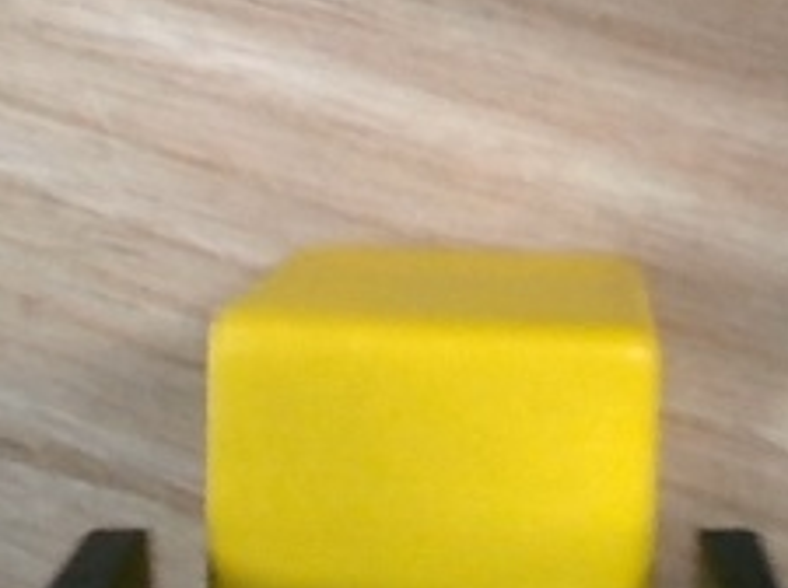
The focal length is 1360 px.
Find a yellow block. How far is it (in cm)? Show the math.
Position in the image: (432, 495)
Edges: (205, 491), (656, 509)
Span in pixels = sqrt((656 - 205)**2 + (509 - 491)**2) = 451 px
Actual span ~ 4.8 cm
Depth = focal length * actual span / span in pixels = 1360 * 4.8 / 451 = 14.5 cm
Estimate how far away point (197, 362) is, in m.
0.202
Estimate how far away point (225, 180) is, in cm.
19.8
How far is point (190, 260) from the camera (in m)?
0.200
